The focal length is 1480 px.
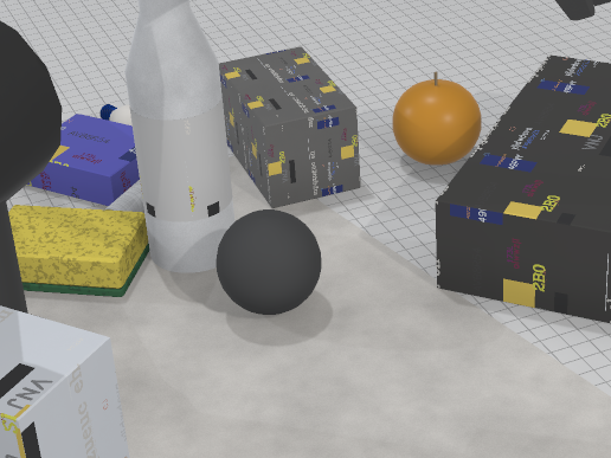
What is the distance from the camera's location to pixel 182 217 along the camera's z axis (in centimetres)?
97.5

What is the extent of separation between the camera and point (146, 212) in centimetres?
99.4

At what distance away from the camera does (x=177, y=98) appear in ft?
3.054

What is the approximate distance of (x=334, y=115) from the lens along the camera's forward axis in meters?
1.044

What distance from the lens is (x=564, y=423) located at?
0.836m

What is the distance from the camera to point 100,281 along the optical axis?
973 mm

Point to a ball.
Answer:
(269, 262)

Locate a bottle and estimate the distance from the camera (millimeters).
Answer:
(177,116), 937 millimeters

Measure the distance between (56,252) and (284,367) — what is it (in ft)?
0.595

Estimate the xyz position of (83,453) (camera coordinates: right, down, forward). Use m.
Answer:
(-0.097, 0.098, 0.650)

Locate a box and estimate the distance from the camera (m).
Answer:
(91, 161), 1.085 m

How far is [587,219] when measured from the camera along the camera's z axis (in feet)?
2.938

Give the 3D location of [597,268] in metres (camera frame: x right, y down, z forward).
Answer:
(0.178, 0.024, 0.899)

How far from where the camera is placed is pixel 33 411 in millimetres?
611
